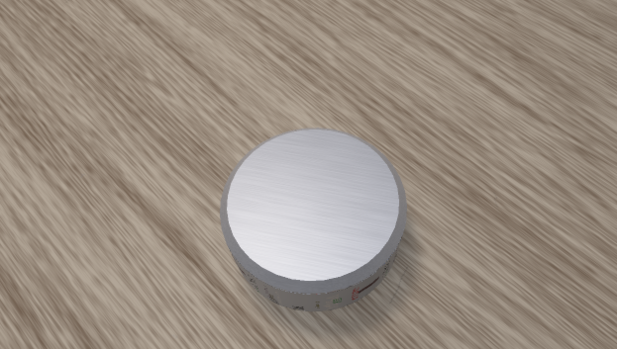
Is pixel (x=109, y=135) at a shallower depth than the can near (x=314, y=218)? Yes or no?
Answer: no
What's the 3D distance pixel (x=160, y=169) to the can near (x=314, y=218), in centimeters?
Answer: 10.5 centimeters
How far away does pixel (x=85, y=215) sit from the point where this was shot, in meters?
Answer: 0.261 meters
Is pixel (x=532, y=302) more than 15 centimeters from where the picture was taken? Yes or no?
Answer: yes
